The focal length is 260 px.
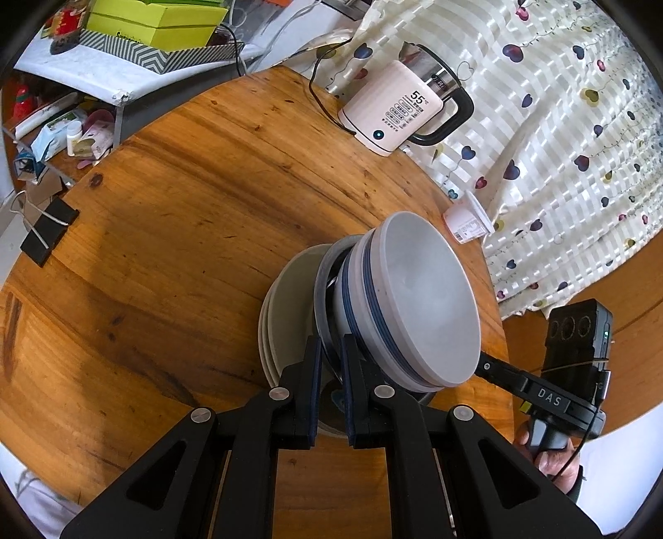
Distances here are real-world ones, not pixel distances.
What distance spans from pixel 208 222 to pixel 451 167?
28.69 inches

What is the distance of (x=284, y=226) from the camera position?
0.225m

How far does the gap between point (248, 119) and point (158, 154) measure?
0.140 metres

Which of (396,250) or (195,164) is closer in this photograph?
(396,250)

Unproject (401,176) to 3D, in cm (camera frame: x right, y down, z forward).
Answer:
(15.0, -21.3, 49.0)

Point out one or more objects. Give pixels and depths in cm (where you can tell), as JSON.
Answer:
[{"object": "white electric kettle", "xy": [397, 111], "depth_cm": 38.0}, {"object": "black binder clip", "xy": [47, 231]}, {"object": "small white cup", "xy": [468, 221], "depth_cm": 48.4}]

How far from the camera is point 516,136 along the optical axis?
0.508 m

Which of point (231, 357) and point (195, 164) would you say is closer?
point (231, 357)

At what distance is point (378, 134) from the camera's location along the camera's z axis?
0.423 meters

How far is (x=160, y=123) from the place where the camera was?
18.0 cm

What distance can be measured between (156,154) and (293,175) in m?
0.151

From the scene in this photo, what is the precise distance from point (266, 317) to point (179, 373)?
6.5cm

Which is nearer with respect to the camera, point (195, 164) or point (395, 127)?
point (195, 164)

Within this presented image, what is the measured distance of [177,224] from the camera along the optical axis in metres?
0.161

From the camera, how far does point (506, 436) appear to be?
34.4 cm

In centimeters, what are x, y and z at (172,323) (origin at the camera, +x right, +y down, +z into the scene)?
(-9.7, 2.8, 13.5)

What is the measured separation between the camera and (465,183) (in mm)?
687

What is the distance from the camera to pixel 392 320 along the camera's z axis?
0.105 meters
